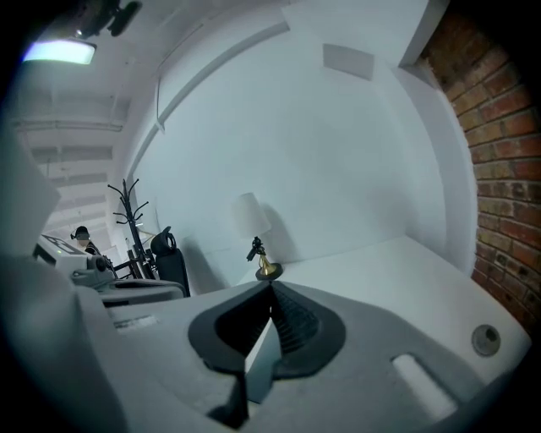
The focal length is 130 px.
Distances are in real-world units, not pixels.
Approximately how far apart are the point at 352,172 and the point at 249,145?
510mm

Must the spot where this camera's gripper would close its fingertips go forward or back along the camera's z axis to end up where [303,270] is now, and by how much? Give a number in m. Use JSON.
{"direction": "forward", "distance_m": 0.419}

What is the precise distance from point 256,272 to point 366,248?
0.527 metres

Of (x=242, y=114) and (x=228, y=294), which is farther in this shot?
(x=242, y=114)

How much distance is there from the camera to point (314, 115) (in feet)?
1.581

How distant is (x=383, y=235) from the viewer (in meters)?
0.464

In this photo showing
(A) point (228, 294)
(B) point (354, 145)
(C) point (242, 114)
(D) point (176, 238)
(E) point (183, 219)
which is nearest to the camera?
(A) point (228, 294)

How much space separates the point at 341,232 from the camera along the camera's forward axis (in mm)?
532

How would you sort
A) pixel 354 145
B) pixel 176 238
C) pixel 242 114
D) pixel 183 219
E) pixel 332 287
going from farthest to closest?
pixel 176 238, pixel 183 219, pixel 242 114, pixel 354 145, pixel 332 287

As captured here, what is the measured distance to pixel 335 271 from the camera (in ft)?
1.428

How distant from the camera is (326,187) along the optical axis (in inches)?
20.68

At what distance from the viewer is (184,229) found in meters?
0.915

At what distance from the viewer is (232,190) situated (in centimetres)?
69.3

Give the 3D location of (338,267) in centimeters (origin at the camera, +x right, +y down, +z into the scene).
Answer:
(26.4, 20.3, 44.7)

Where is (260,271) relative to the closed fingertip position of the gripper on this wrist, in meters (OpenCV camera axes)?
(-0.042, 0.218, 0.482)

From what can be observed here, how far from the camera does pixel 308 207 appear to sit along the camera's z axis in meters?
0.566

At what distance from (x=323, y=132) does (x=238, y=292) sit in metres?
0.640

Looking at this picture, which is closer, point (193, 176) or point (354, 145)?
point (354, 145)

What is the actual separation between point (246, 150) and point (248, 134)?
3.34 inches

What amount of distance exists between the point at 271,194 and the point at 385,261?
0.552 meters

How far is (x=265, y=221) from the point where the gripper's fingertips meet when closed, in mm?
428

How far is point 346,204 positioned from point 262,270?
1.610 ft

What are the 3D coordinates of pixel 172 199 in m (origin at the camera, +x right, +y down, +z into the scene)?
(-0.841, -0.142, 0.927)

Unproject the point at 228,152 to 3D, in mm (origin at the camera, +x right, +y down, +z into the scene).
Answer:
(-240, -359, 664)

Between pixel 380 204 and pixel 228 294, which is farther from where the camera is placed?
pixel 380 204

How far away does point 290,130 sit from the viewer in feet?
1.750

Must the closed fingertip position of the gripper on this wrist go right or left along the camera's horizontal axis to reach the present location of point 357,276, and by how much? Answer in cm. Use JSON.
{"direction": "right", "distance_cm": 29.7}
